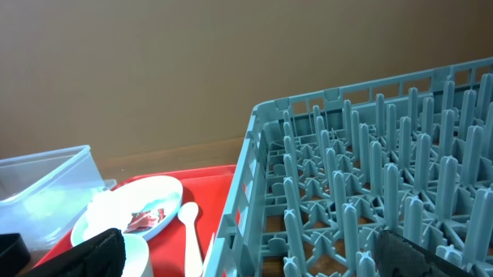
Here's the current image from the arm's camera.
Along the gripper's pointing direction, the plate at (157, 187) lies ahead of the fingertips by 34.3 cm.
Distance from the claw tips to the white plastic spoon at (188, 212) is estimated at 34.4 cm.
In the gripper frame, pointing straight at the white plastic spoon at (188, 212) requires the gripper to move down.
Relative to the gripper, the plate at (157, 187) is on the left.
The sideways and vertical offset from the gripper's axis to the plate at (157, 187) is 17.5 cm left and 20.5 cm down.
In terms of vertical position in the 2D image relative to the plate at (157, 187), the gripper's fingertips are further down.
